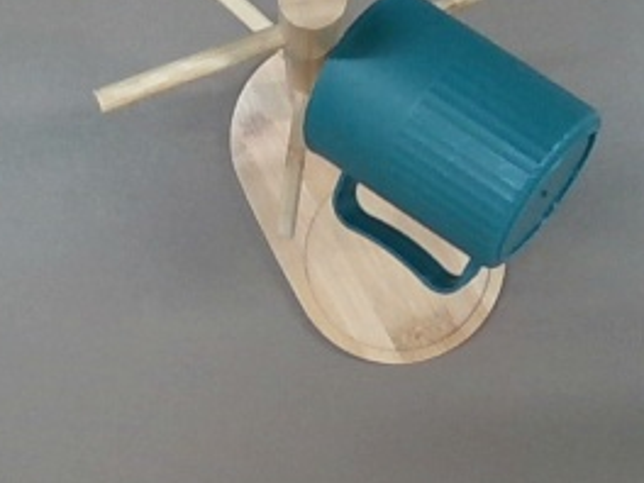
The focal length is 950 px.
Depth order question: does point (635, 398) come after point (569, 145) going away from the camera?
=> Yes
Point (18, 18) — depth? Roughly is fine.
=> 61 cm
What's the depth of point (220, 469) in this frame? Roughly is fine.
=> 62 cm
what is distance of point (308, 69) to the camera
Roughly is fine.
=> 41 cm
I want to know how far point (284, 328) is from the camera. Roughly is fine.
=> 62 cm
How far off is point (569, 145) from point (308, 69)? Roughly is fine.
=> 12 cm
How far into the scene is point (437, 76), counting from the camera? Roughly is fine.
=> 37 cm
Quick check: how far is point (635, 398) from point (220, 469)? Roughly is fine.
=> 28 cm
